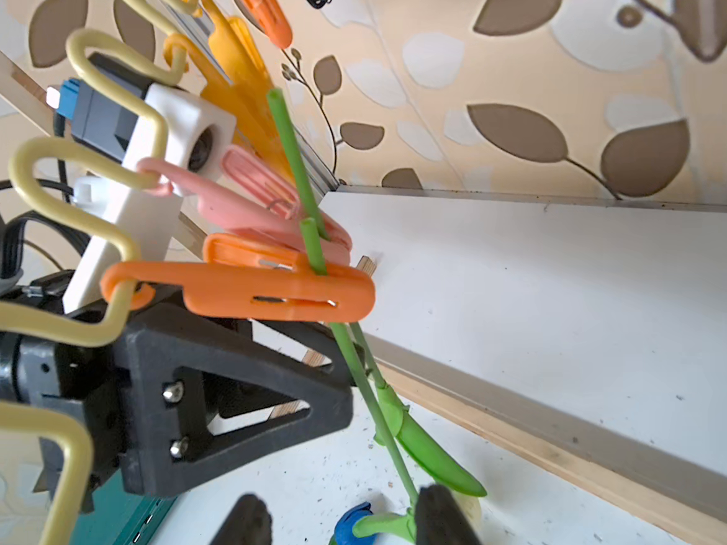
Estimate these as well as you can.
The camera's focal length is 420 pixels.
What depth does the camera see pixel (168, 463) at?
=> 14.1 cm
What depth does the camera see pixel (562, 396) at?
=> 36.8 cm
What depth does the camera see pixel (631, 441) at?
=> 32.4 cm
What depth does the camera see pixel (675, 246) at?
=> 38.9 cm
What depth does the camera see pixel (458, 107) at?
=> 46.8 cm
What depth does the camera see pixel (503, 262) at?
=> 48.0 cm
